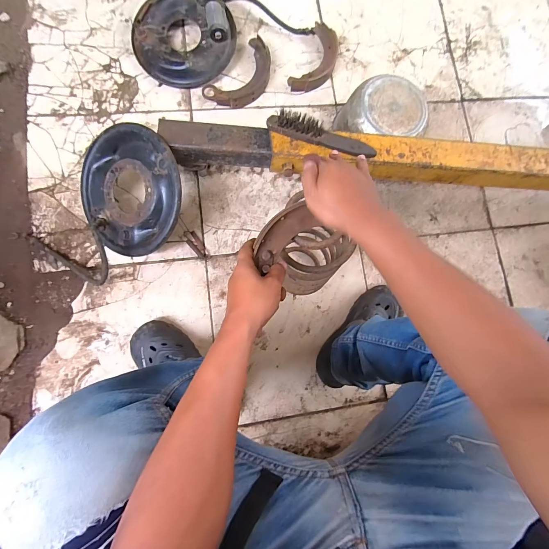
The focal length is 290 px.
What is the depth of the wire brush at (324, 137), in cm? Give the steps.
Edges: (267, 119), (376, 150)
True span parallel to the image plane ≈ 23.2 cm
Apparent span = sqrt((376 - 267)^2 + (150 - 119)^2) = 113 px
Distance = focal length * true span / apparent span = 290 * 23.2 / 113 = 59.5 cm
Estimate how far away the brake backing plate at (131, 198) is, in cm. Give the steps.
Edges: (131, 122), (131, 257)
True span parallel to the image plane ≈ 29.6 cm
Apparent span = 257 - 122 = 135 px
Distance = focal length * true span / apparent span = 290 * 29.6 / 135 = 63.6 cm
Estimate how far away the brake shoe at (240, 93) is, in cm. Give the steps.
Edges: (264, 41), (206, 99)
True span parallel to the image plane ≈ 22.3 cm
Apparent span = sqrt((264 - 206)^2 + (99 - 41)^2) = 82 px
Distance = focal length * true span / apparent span = 290 * 22.3 / 82 = 78.9 cm
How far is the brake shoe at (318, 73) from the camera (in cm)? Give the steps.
Edges: (325, 24), (292, 92)
True span parallel to the image plane ≈ 21.6 cm
Apparent span = sqrt((325 - 292)^2 + (92 - 24)^2) = 76 px
Distance = focal length * true span / apparent span = 290 * 21.6 / 76 = 82.4 cm
